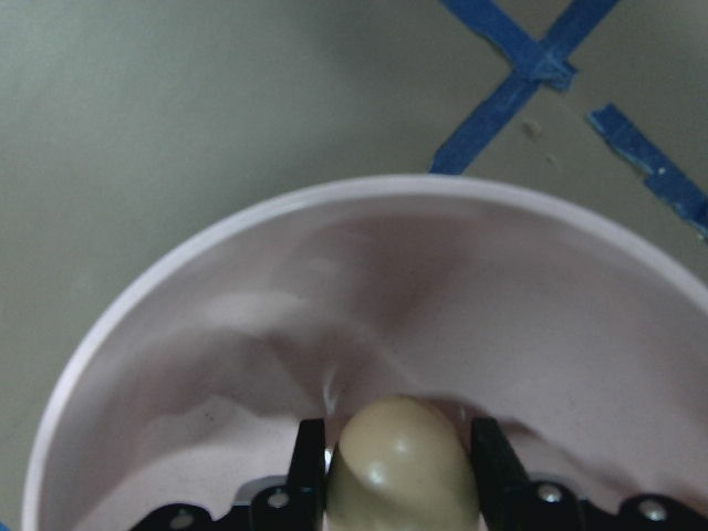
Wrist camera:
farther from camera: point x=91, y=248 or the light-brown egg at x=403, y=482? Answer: point x=91, y=248
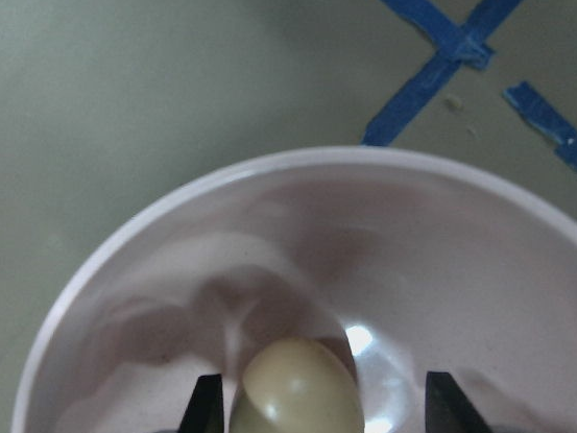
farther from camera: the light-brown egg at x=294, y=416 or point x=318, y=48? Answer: point x=318, y=48
